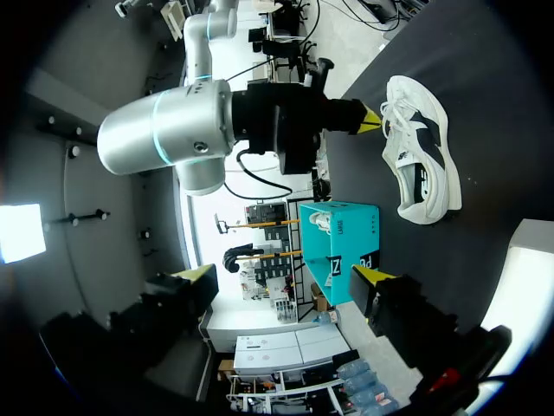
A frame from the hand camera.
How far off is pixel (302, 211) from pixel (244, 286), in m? ~3.197 m
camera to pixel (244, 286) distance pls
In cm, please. Around 343.3 cm.
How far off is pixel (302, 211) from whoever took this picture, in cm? 83.8 cm or so.
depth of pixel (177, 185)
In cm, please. Around 285.2 cm.
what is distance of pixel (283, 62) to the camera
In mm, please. Around 2702 mm.
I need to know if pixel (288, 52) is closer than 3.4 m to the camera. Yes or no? Yes
